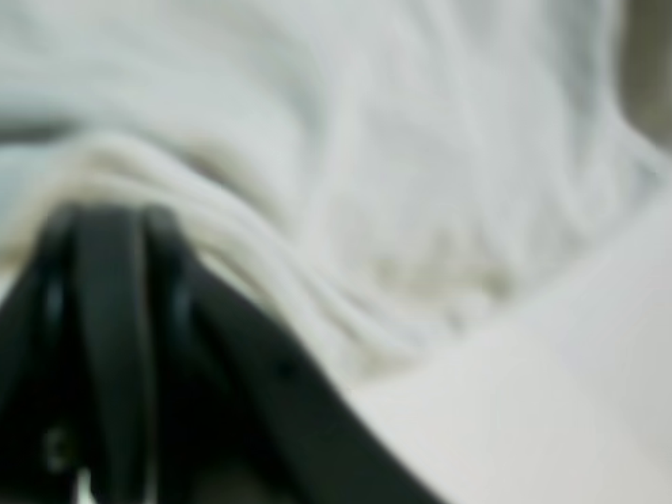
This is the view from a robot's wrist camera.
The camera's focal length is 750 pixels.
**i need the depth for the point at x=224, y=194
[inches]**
about 7.5 in

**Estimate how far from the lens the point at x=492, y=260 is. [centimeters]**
about 25.5 cm

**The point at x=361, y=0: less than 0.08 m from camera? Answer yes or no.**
no

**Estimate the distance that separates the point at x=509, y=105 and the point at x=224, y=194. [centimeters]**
about 10.0 cm

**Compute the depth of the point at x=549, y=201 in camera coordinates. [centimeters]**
about 26.7 cm

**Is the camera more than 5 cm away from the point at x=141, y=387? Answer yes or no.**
yes

